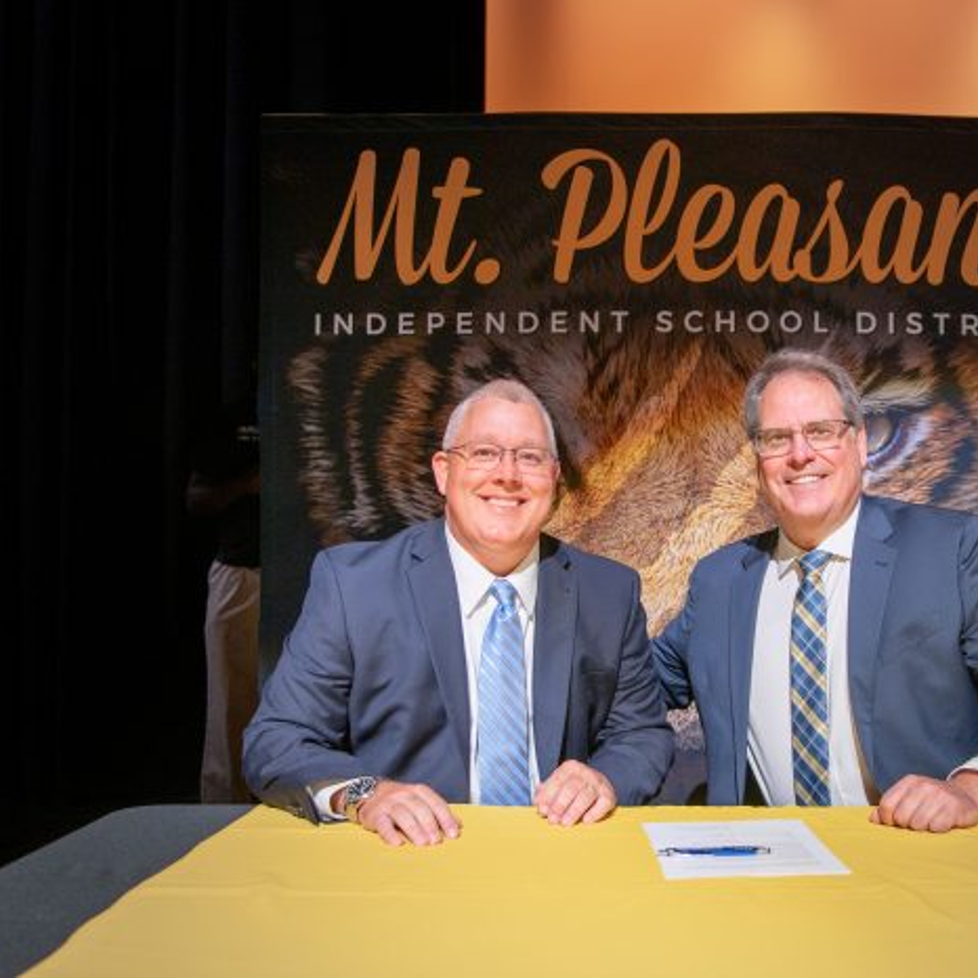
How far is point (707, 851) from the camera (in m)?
1.633
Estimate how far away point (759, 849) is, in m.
1.639
